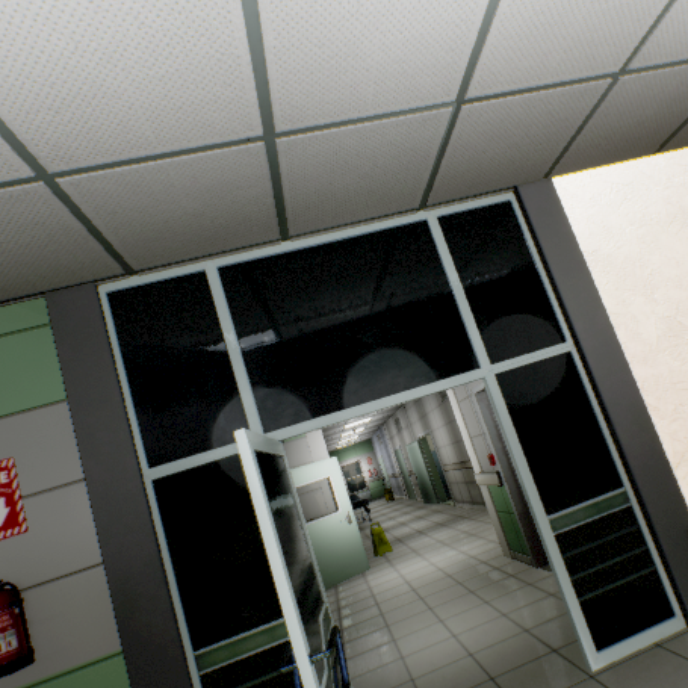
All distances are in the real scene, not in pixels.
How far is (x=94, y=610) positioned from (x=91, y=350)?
1.52 metres

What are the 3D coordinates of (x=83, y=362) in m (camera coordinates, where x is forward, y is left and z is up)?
(3.17, 1.57, -0.13)

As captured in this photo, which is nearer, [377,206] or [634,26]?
[634,26]

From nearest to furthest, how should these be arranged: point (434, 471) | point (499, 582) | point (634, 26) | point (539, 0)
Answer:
point (539, 0) → point (634, 26) → point (499, 582) → point (434, 471)

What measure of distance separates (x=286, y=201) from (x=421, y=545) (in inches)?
300

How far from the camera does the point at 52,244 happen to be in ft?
9.26

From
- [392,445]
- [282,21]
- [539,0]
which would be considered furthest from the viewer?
[392,445]

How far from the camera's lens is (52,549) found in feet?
9.45

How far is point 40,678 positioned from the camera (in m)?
2.69

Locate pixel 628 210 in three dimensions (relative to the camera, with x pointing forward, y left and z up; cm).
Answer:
(365, -224, 103)

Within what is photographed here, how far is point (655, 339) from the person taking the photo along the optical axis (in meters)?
3.35

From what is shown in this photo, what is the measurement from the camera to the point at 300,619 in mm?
2019

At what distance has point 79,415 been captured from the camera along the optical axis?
3.08 meters

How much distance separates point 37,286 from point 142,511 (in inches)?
58.9

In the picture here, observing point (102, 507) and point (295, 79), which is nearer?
point (295, 79)

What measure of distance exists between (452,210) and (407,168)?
73cm

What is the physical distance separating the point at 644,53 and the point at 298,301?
8.11 ft

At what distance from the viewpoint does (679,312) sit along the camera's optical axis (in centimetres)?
342

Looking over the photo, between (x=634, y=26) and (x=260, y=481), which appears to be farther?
(x=634, y=26)

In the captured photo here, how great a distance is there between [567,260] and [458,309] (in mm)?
905

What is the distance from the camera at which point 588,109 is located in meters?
2.95

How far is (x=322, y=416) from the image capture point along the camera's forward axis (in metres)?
3.15

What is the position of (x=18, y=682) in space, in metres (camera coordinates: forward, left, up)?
(2.68, 1.73, -1.84)
